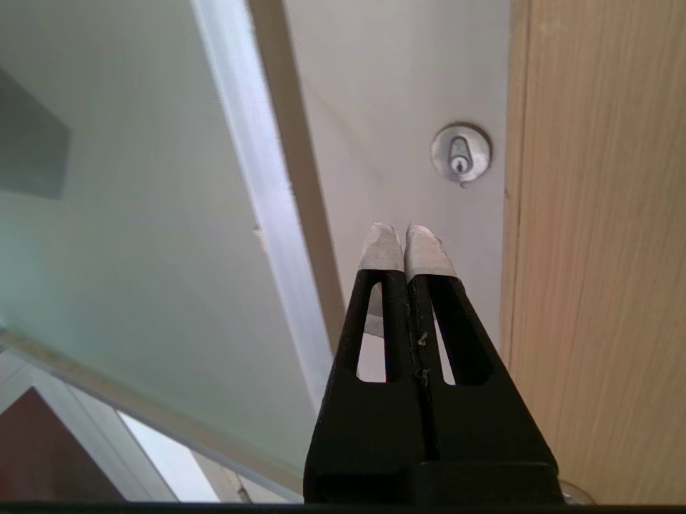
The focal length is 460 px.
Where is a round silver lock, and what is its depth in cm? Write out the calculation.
Position in the image: (460, 148)
Edge pixels: (460, 123), (460, 183)
Size in the image = 183 - 123 = 60 px
Real size ≈ 4.5 cm
Distance = focal length * real size / size in the image = 460 * 4.5 / 60 = 34.5 cm
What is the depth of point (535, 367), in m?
0.28
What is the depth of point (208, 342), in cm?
37.2
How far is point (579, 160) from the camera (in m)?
0.21
